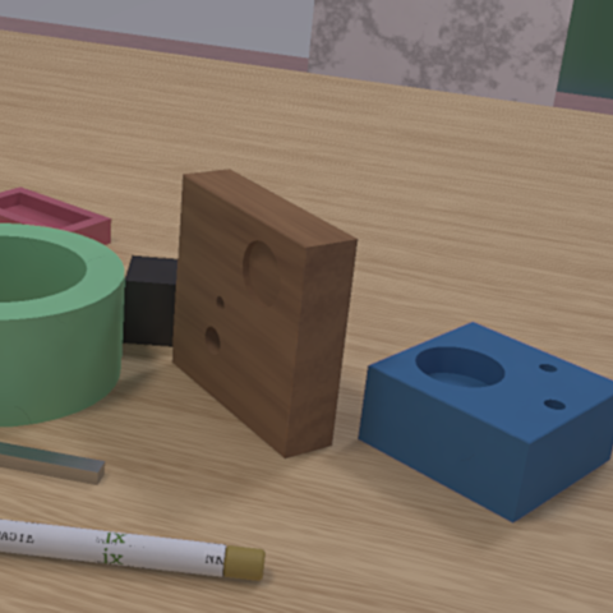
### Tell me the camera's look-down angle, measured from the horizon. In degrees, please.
23

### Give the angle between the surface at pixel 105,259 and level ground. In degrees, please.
0

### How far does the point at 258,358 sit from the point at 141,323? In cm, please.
9.4

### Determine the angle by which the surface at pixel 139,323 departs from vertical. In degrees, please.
0

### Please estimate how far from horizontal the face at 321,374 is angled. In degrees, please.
90

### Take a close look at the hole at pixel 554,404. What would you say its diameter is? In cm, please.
0.8

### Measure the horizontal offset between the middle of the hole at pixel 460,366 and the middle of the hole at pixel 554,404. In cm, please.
4.3

